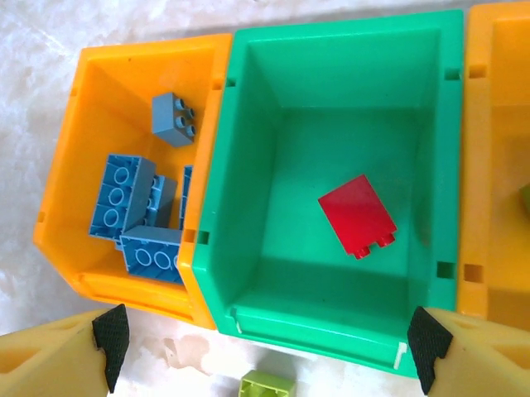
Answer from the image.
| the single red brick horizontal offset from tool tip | Right: 5.4 centimeters. |
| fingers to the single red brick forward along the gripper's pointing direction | 10.0 centimeters. |
